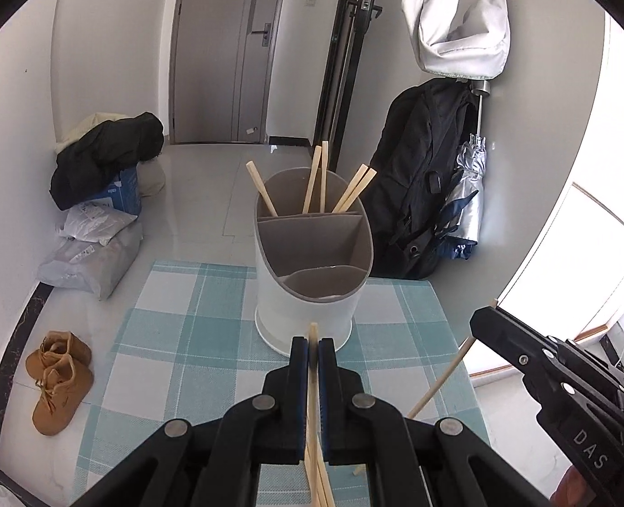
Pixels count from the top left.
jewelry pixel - not visible
depth to pixel 398,180 - 46.1 cm
checked cloth visible - yes
